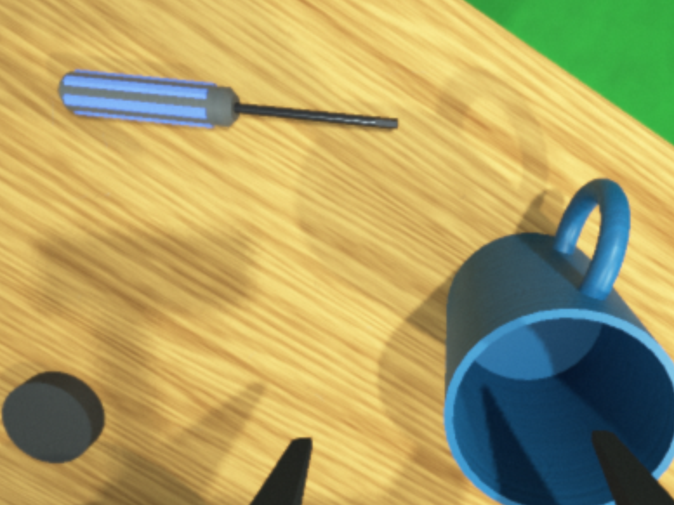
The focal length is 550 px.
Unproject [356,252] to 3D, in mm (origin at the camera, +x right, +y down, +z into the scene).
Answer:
(11, -1, 271)

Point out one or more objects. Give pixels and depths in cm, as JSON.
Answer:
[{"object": "screwdriver", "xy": [181, 101], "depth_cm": 24.7}, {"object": "mug", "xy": [555, 365], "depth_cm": 26.2}, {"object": "cap", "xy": [52, 417], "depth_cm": 32.0}]

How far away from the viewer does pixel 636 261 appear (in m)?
0.24

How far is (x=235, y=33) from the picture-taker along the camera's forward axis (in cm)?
25.2

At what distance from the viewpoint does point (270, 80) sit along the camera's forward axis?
0.26 metres

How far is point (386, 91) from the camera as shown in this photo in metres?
0.24

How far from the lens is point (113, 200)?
289 mm

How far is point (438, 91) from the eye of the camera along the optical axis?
0.24 m

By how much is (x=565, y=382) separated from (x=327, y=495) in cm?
15.0

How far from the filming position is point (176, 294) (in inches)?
11.72

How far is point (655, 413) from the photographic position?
183 mm

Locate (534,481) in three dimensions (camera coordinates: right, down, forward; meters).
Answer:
(0.075, 0.086, 0.199)
